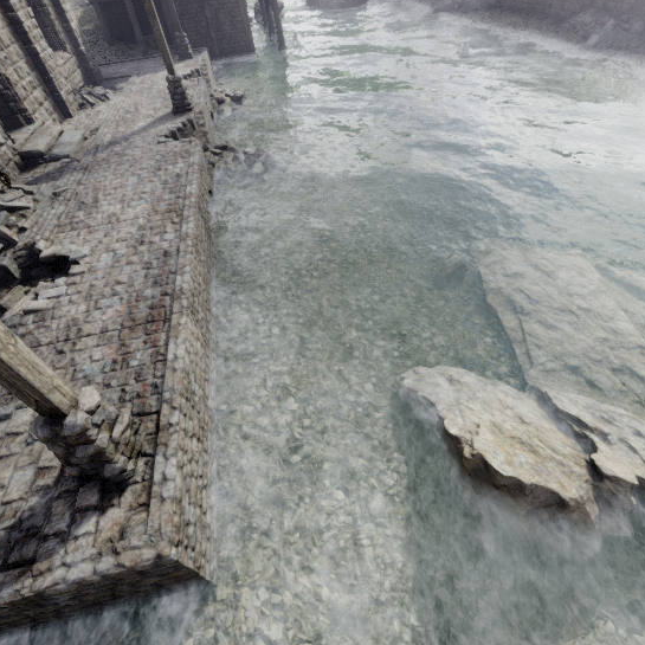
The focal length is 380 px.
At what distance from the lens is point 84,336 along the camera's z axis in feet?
23.1

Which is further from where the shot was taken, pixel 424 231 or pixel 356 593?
pixel 424 231

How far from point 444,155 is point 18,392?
1564 cm

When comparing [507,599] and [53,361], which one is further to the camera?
[53,361]

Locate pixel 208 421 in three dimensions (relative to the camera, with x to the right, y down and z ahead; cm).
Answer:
(-202, 176, 689)

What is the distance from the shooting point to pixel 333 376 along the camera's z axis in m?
8.08

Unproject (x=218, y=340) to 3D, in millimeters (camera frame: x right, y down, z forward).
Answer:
(-2400, 389, 8839)

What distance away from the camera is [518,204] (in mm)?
12116

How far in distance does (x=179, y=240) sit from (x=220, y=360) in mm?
2987

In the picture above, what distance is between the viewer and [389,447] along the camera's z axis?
23.0 ft

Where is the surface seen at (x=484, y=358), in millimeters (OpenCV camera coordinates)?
(3526, 753, 8191)

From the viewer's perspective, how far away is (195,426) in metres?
6.14

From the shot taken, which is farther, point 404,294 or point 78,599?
point 404,294

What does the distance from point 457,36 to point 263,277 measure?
28253 millimetres

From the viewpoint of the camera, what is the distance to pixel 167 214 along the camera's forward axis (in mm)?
9723

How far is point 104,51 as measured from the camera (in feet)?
83.7

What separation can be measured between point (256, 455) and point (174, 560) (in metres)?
2.56

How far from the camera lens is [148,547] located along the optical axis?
176 inches

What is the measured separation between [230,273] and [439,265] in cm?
569

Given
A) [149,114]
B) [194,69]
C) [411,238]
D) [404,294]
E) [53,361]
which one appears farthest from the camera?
[194,69]

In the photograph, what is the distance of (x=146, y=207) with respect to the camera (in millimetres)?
10084

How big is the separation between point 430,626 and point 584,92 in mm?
22699

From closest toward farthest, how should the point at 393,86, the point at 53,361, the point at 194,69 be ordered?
the point at 53,361 < the point at 194,69 < the point at 393,86
